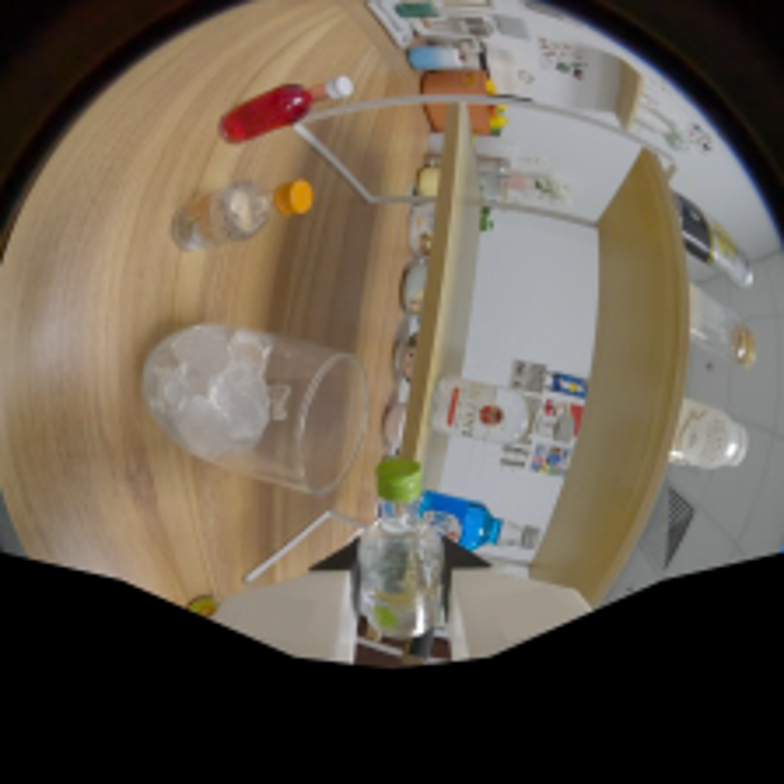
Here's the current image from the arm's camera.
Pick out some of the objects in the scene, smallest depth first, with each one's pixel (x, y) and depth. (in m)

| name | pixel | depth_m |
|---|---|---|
| glass jar | [285, 411] | 0.102 |
| clear bottle with orange cap | [239, 211] | 0.120 |
| wooden shelf | [456, 215] | 0.174 |
| clear bottle with white label | [463, 407] | 0.186 |
| blue bottle | [477, 526] | 0.195 |
| glass jar | [411, 295] | 0.571 |

